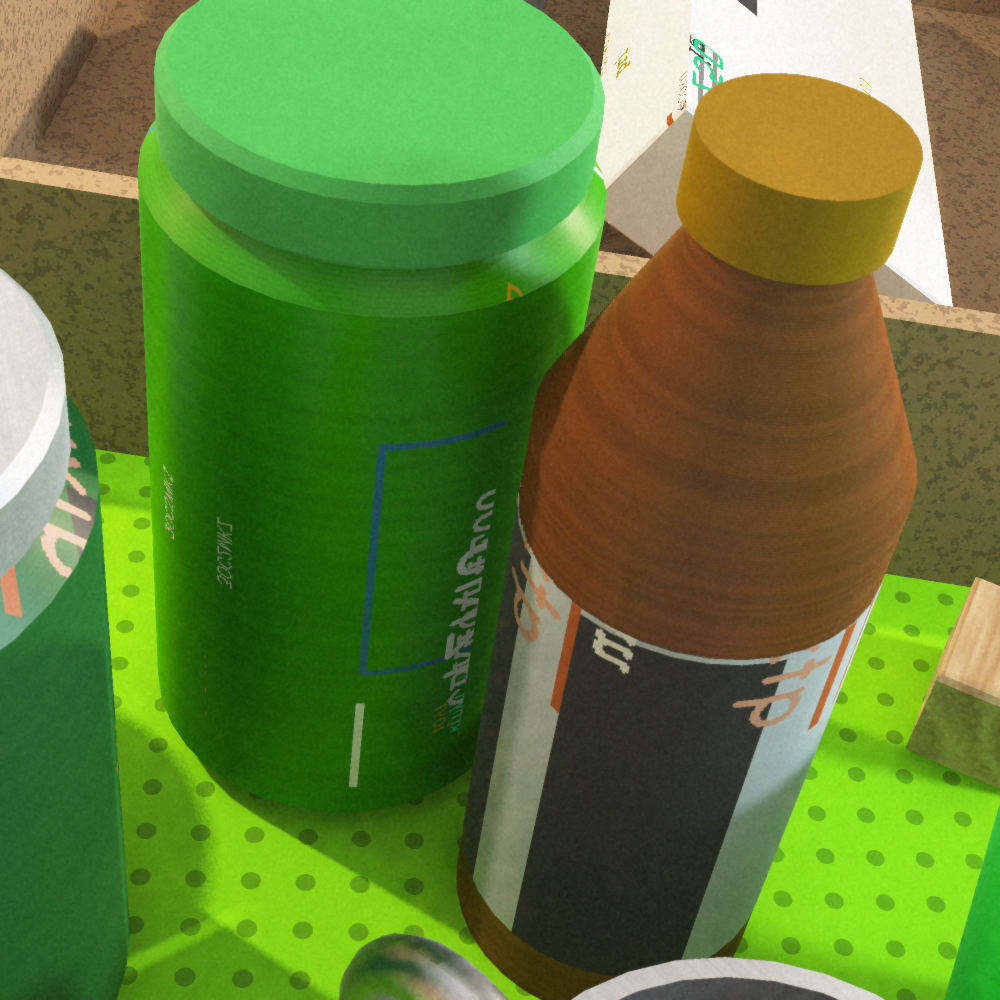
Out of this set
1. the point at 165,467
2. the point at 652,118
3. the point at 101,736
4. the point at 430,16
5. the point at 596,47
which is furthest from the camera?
the point at 596,47

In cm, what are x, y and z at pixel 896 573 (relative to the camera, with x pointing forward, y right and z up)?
(41.4, 9.6, -1.8)

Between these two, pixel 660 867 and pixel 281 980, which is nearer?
pixel 660 867

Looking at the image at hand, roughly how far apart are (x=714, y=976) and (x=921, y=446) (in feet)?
0.606

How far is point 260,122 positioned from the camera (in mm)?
251

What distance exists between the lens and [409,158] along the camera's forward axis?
0.817 ft

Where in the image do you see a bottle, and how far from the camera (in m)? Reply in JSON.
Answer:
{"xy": [694, 549], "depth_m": 0.237}

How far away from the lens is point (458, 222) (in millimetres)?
249

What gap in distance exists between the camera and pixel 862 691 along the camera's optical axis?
15.23 inches

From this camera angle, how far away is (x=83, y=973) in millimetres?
282

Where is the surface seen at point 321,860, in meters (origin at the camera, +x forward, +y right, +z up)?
(0.339, -0.035, -0.071)

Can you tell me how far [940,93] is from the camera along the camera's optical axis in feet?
1.901

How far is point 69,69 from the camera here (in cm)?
51.8

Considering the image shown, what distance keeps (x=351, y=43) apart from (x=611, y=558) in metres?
0.093

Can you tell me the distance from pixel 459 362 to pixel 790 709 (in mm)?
74

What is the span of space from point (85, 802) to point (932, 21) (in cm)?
47.3

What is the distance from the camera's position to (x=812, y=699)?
0.266m

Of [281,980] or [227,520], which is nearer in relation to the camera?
[227,520]
